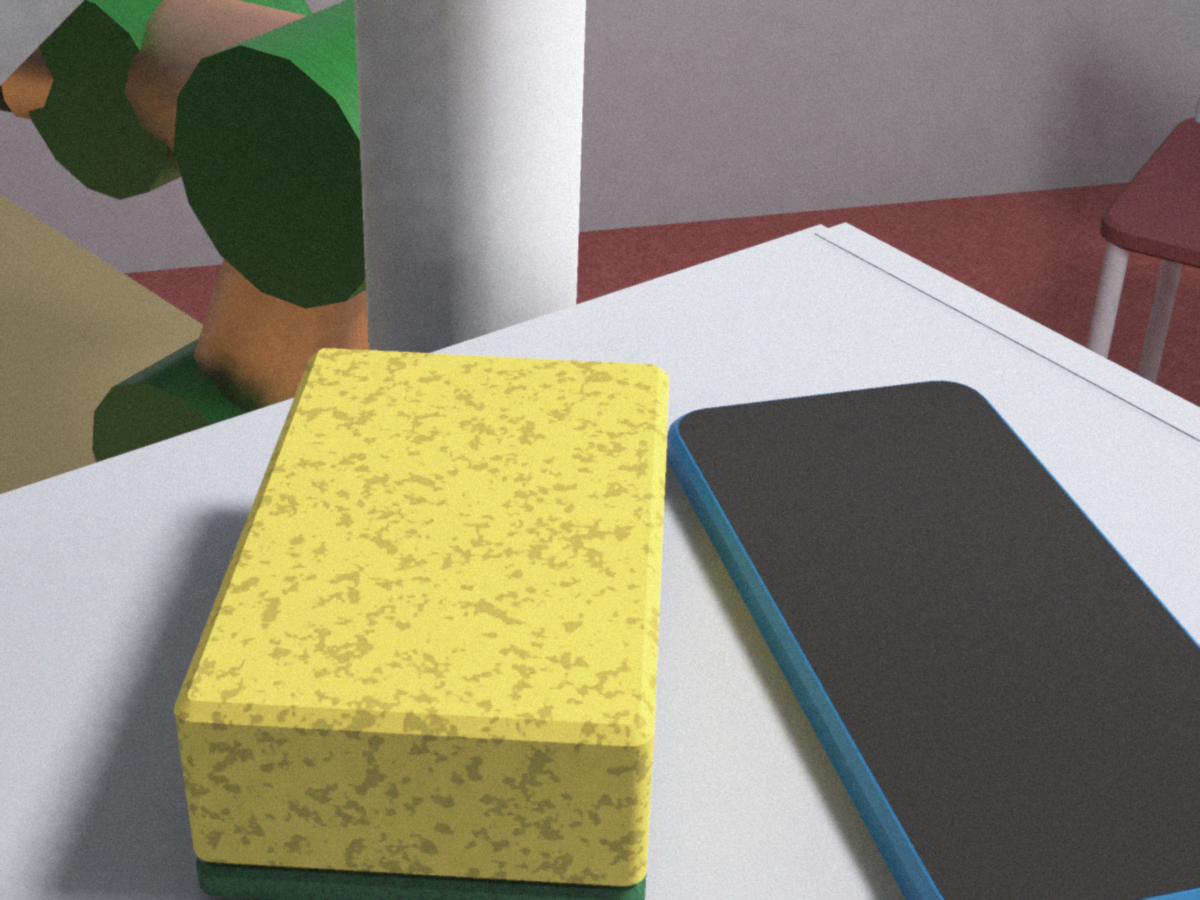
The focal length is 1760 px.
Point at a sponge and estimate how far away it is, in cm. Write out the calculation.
Pixel: (437, 638)
Edge pixels: (208, 620), (657, 639)
Apparent size = √((657 - 208)² + (639 - 620)²) = 449 px
Physical size ≈ 6.4 cm
Depth = focal length · physical size / apparent size = 1760 · 6.4 / 449 = 25.1 cm
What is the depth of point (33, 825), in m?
0.265
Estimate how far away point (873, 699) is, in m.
0.282
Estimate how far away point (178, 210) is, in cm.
289.0
